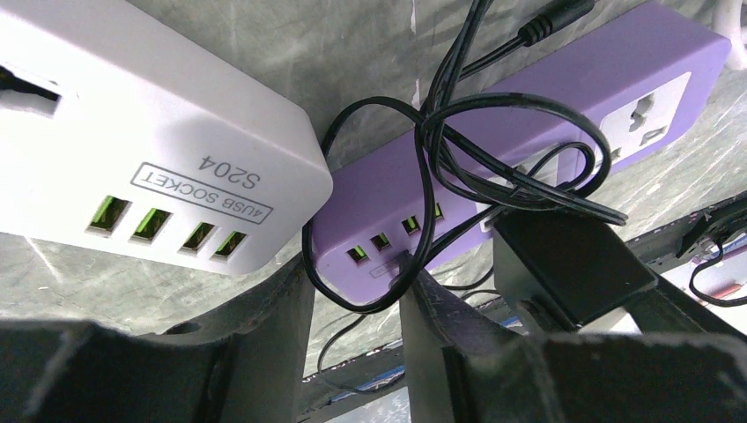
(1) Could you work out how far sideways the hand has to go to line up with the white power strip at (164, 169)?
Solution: 4.0cm left.
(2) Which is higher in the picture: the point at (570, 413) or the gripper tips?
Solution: The gripper tips.
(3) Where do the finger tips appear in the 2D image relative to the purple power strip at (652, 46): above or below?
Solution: Below.
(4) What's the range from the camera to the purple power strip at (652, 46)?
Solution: 12.7cm.
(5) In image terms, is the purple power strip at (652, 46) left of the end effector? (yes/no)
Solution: No.
